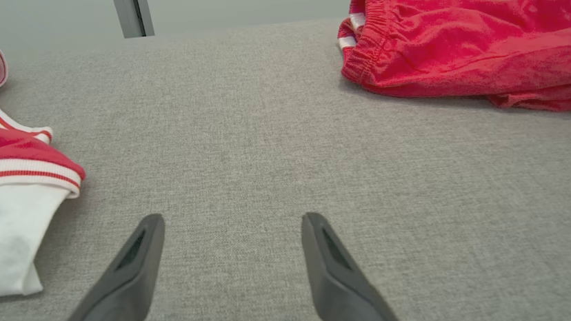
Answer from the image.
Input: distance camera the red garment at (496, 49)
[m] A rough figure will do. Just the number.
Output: 0.26
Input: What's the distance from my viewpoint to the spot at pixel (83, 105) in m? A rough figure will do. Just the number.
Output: 0.23
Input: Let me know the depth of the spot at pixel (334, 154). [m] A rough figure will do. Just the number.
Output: 0.20
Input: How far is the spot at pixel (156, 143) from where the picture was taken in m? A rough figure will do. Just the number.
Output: 0.20
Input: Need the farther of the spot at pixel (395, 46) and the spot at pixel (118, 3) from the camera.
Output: spot at pixel (118, 3)
